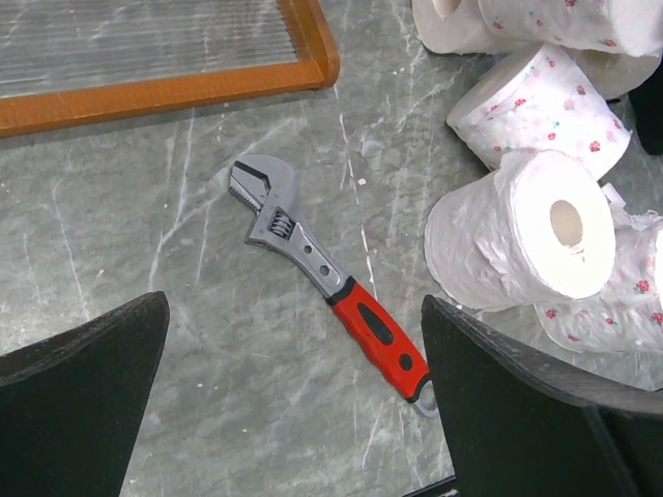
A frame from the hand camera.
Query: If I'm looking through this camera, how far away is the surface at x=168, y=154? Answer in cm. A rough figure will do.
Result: Around 32 centimeters.
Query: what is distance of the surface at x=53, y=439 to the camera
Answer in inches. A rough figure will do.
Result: Roughly 3 inches.
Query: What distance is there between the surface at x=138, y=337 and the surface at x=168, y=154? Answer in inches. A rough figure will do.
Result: Roughly 9 inches.
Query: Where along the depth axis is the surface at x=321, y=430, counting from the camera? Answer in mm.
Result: About 329 millimeters from the camera.
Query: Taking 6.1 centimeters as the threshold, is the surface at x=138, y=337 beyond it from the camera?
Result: yep
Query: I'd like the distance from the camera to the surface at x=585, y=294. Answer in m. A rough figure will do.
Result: About 0.33 meters from the camera.
